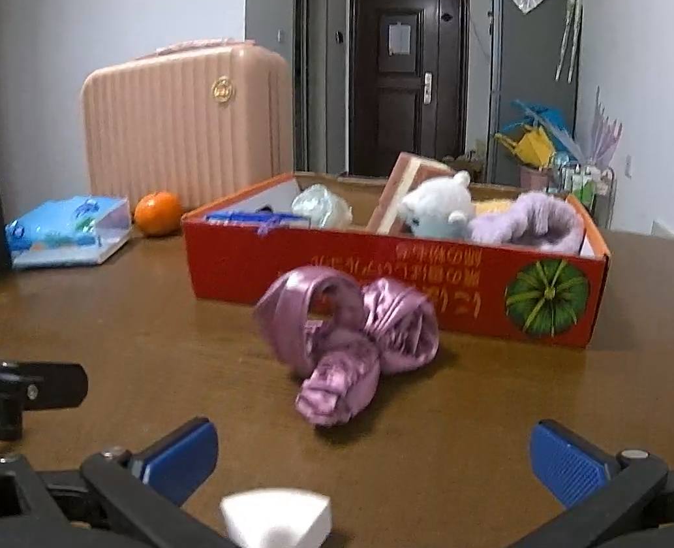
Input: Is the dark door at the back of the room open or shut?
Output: The dark door is shut.
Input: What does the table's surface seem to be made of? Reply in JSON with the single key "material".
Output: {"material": "wood"}
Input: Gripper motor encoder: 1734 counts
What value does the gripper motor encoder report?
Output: The gripper motor encoder reports 1734 counts.
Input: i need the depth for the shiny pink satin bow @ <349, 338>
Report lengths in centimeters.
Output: 26.7
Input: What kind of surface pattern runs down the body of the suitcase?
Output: The suitcase has vertical ridges running down its body.
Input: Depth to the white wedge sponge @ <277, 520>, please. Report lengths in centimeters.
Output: 16.1
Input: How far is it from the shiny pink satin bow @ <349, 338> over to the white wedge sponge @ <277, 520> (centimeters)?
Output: 12.3
